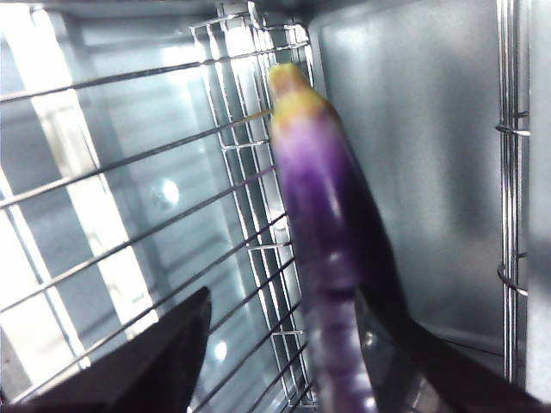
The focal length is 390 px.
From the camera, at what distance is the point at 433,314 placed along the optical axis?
0.284 m

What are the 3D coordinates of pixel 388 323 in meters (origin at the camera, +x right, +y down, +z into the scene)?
(0.026, 0.029, 0.094)

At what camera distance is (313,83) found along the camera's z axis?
0.269 metres

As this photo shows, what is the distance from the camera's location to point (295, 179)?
0.136m

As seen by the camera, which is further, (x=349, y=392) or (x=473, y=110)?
(x=473, y=110)

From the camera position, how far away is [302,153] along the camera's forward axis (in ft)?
0.443

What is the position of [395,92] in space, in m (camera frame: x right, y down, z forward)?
(0.071, -0.071, 0.244)

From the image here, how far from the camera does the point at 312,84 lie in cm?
26.8

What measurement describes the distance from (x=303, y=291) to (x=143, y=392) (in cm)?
7.3

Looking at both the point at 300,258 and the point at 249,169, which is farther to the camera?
the point at 249,169

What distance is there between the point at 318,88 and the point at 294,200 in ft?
0.508

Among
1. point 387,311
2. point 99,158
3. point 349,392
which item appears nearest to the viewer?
point 387,311

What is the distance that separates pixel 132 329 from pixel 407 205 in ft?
0.611

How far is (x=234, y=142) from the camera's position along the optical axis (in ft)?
0.860

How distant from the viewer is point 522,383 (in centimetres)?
19.7

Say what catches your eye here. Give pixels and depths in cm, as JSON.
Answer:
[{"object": "eggplant", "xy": [323, 215], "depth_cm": 13.2}]

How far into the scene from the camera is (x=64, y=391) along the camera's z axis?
0.229 feet

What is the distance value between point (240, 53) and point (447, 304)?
22.3cm
